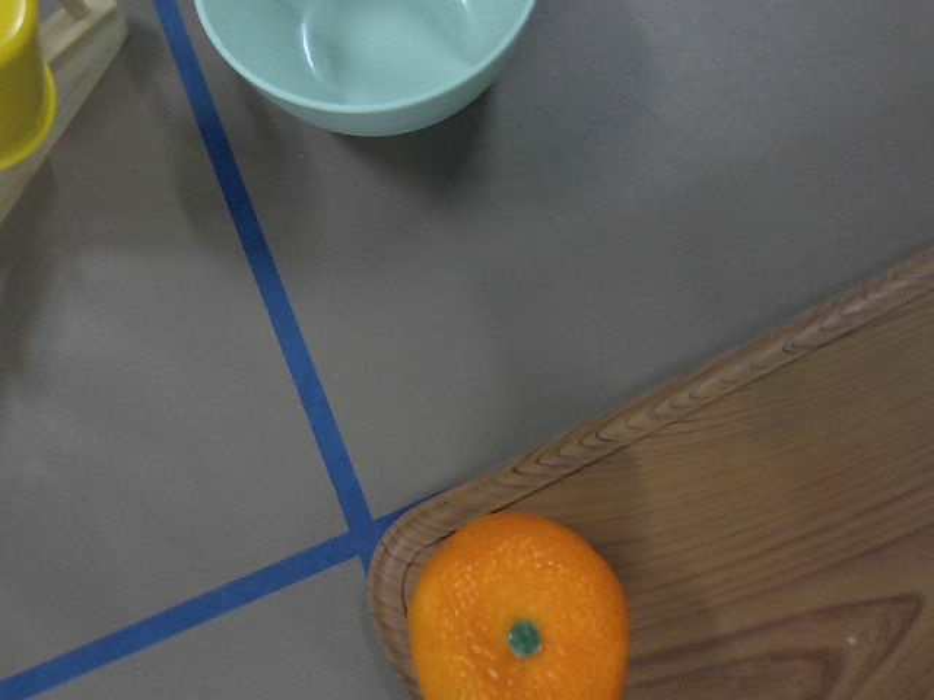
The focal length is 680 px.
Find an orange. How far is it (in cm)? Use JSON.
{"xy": [517, 613], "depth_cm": 19.7}
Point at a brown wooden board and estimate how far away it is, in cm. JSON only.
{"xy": [753, 496], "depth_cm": 25.3}
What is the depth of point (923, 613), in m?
0.242
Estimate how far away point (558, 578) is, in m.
0.200
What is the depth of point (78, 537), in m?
0.271
